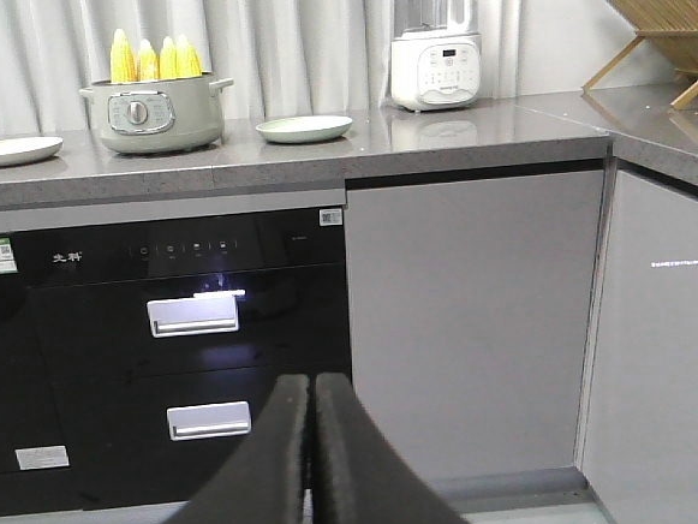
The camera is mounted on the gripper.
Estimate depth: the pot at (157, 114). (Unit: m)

1.09 m

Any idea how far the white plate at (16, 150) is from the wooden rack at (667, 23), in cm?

142 cm

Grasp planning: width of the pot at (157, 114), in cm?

12 cm

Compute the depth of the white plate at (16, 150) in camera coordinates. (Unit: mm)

1244 mm

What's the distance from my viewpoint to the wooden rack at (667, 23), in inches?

53 in

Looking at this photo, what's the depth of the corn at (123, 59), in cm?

119 cm

